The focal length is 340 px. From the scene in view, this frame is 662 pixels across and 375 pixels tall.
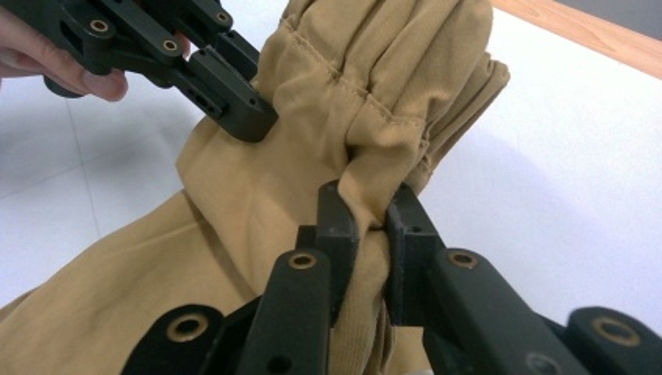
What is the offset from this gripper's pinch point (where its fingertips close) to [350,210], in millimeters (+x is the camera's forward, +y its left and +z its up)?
(-25, 4, 1)

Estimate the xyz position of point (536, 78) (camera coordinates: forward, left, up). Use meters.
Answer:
(0.269, -0.164, 0.086)

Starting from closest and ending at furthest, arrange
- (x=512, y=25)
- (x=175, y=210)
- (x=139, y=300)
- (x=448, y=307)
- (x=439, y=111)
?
1. (x=448, y=307)
2. (x=439, y=111)
3. (x=139, y=300)
4. (x=175, y=210)
5. (x=512, y=25)

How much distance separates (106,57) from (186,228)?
9.4cm

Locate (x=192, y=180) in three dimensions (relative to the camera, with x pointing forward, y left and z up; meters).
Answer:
(0.149, 0.060, 0.003)

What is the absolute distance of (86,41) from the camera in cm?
12.0

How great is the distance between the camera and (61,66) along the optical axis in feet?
0.498

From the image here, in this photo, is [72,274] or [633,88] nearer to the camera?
[72,274]

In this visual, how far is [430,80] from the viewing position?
8.2cm

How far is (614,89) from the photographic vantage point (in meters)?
0.256

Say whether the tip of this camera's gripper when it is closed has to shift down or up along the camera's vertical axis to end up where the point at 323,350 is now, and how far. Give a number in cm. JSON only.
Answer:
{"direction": "down", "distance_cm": 1.7}

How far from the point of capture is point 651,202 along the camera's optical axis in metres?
0.194

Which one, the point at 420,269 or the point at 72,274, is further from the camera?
the point at 72,274

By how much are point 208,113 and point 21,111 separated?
0.267 m

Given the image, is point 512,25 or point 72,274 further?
point 512,25

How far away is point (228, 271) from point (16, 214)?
15.6 centimetres

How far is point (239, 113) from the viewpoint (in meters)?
0.118

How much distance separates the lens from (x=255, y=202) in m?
0.122

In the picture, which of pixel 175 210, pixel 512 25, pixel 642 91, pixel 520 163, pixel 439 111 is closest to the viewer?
pixel 439 111

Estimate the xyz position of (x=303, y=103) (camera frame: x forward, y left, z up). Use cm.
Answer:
(9.4, 0.7, 2.3)

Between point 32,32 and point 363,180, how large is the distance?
0.167m

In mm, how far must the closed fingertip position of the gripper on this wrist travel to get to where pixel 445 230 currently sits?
98

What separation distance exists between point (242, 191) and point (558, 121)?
0.750 feet

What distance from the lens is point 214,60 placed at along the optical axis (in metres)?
0.126

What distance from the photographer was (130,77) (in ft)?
0.993

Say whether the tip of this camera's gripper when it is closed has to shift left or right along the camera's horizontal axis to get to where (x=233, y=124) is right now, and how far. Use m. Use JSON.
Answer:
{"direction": "left", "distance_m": 0.044}

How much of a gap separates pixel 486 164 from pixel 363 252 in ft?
0.548
